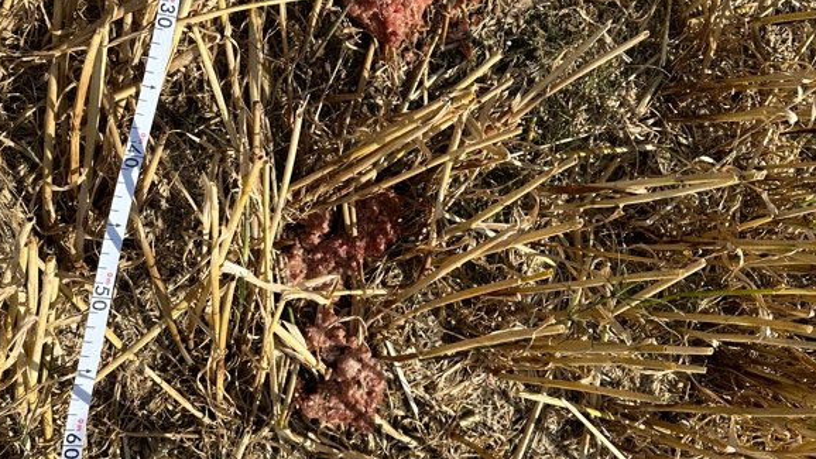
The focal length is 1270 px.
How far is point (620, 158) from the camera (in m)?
1.072
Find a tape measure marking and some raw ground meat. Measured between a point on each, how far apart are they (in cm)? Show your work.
Tape measure marking: at (124, 208), depth ≈ 92.8 cm
Raw ground meat: at (331, 334), depth ≈ 99.0 cm
Offset across the image ≈ 18.2 cm
Depth offset = 99.0 - 92.8 = 6.2 cm
Straight-line distance = √(offset across the image² + depth offset²) = √(18.2² + 6.2²) = 19.2 cm
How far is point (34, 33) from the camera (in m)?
0.941
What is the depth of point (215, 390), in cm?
96.0
